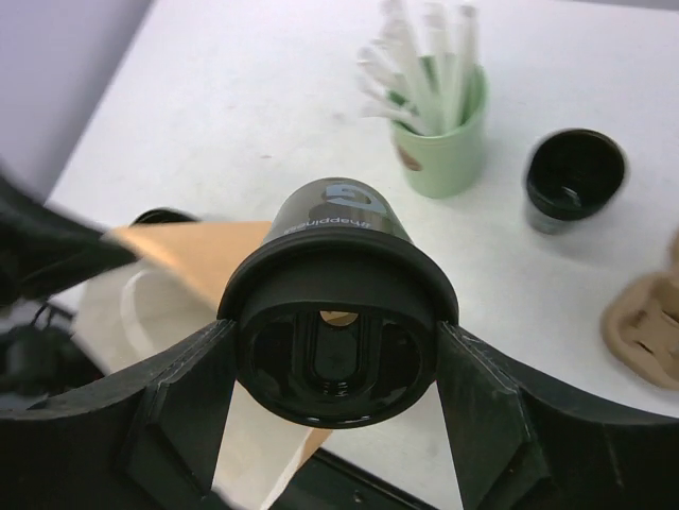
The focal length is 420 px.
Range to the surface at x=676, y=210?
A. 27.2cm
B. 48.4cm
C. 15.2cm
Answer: B
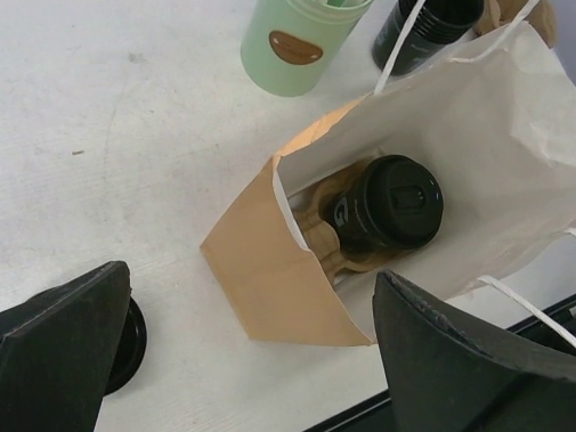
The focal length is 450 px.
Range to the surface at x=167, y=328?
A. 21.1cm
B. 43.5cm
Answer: B
